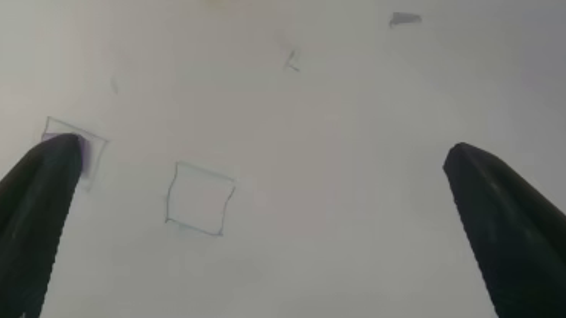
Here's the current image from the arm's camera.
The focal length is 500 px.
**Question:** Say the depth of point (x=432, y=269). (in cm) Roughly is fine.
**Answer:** 42 cm

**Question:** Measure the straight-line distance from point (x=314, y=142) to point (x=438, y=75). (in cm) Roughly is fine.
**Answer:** 12 cm

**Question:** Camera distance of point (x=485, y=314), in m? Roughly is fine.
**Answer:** 0.42 m

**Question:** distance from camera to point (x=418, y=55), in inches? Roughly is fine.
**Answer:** 18 in

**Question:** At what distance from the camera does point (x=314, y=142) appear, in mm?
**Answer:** 419 mm

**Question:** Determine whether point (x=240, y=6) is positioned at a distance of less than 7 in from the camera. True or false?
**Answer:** false

